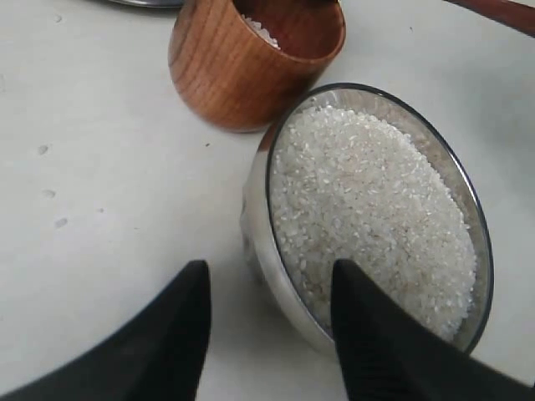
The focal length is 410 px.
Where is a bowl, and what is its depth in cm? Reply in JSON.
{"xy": [232, 78], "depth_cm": 18.5}
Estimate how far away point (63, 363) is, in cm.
16.2
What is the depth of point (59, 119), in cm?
19.5
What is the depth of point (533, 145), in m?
0.432
